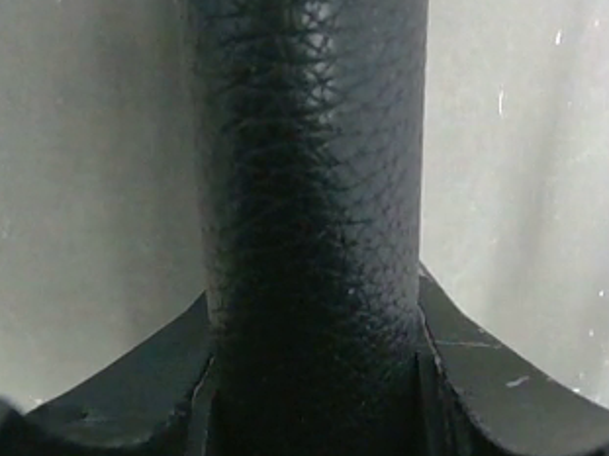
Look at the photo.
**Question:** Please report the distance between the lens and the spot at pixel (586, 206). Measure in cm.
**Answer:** 22.9cm

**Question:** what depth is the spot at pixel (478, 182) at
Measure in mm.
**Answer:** 204mm

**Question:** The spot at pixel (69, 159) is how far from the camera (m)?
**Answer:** 0.148m

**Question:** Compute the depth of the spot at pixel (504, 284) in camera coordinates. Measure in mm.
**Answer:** 223mm

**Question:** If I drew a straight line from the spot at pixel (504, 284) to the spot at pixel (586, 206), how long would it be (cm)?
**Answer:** 3.6cm

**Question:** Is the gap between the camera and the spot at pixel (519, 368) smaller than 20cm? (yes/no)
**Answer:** yes

